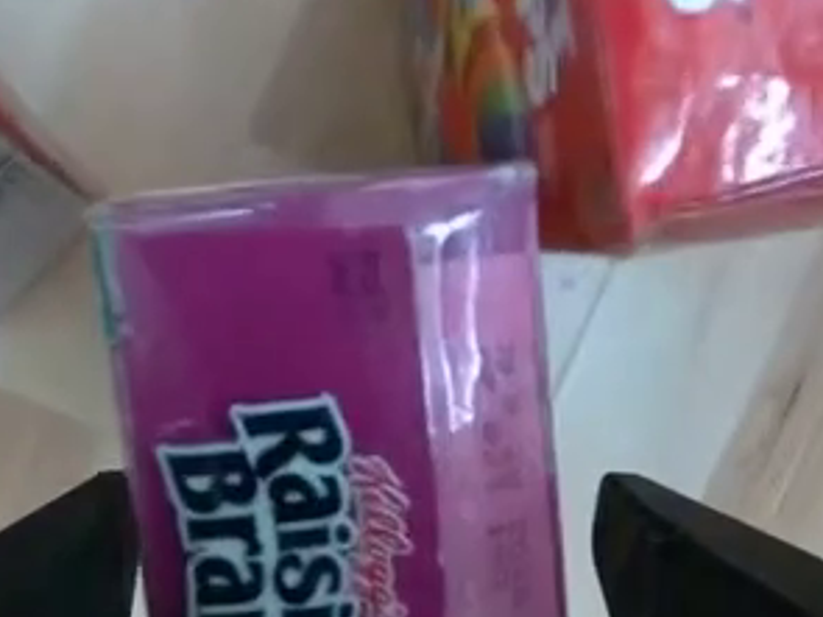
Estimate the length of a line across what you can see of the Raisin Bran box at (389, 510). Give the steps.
Actual size ≈ 4.0 cm
Endpoints: (142, 533), (553, 495)
Size in pixels = √((553 − 142)² + (533 − 495)²) = 413 px
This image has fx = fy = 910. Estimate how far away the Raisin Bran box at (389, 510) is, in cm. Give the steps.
Distance from the camera = focal length × actual size ÷ size in pixels = 910 × 4.0 ÷ 413 = 8.8 cm
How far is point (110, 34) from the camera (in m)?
0.19
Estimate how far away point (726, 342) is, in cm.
20.8
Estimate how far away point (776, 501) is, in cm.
21.3
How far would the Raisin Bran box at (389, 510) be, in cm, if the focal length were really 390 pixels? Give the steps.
Distance from the camera = focal length × actual size ÷ size in pixels = 390 × 4.0 ÷ 413 = 3.8 cm
